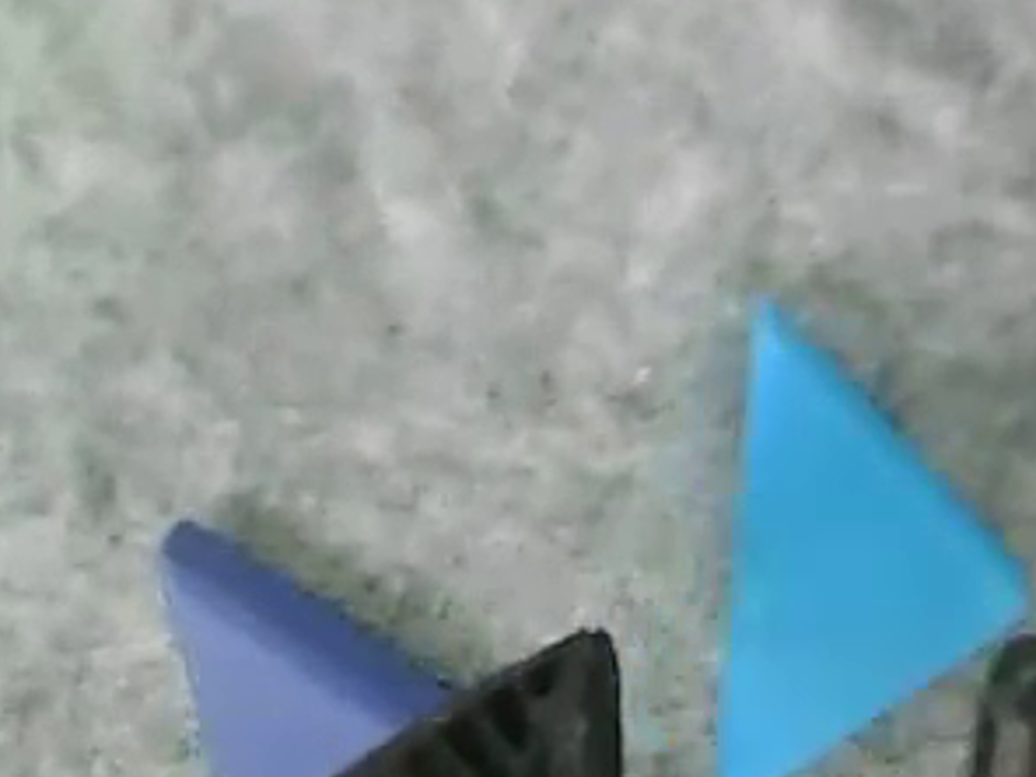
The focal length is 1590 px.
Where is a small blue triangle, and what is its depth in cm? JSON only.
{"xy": [869, 579], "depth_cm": 13.1}
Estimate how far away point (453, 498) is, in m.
0.14
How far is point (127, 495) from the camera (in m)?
0.14
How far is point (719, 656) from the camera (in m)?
0.14
